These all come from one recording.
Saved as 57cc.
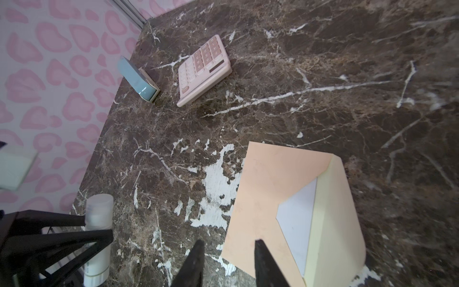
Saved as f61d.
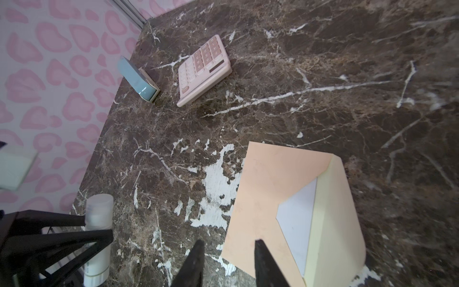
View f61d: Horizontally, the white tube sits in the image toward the left.
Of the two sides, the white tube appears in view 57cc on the left.
